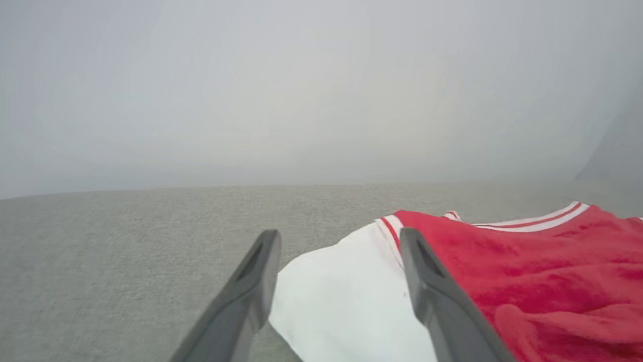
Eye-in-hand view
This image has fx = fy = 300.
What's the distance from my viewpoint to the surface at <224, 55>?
Roughly 387 millimeters.
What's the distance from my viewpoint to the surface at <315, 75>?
Roughly 413 millimeters.
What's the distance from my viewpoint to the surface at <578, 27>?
Roughly 424 millimeters.
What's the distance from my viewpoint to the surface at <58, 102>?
Roughly 388 millimeters.
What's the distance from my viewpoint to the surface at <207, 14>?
Roughly 363 millimeters.
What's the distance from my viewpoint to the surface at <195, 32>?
Roughly 371 millimeters.
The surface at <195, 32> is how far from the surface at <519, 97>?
Looks like 477 millimeters.
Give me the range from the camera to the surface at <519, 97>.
Depth: 472 millimeters.
